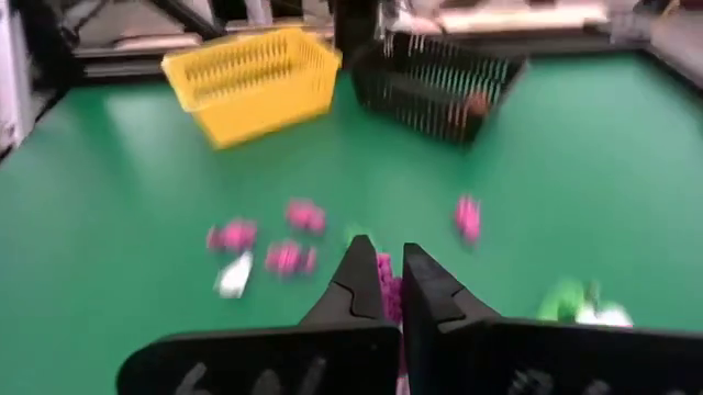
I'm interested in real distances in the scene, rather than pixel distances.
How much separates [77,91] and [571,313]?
21.98 inches

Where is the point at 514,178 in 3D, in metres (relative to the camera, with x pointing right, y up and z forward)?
(0.143, 0.018, 0.320)

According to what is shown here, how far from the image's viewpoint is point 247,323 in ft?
0.757

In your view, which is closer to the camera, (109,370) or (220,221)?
(109,370)

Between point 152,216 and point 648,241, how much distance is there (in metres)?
0.396

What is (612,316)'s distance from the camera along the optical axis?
0.225 metres

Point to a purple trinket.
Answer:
(387,283)

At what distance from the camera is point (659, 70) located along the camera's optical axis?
449 mm

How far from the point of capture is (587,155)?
1.122 feet

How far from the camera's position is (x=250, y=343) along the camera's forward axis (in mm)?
36

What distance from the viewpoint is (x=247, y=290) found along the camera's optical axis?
0.247 meters

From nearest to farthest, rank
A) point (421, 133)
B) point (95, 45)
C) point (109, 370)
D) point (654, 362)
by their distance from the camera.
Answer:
point (654, 362), point (109, 370), point (421, 133), point (95, 45)

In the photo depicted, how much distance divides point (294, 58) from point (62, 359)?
353 mm

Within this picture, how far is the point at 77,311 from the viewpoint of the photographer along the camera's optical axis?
0.239m

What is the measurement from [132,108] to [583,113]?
50.7cm

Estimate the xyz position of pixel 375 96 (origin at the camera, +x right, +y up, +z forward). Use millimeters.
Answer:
(20, 106, 368)

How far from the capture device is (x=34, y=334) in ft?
0.750

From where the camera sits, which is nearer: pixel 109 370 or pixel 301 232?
pixel 109 370
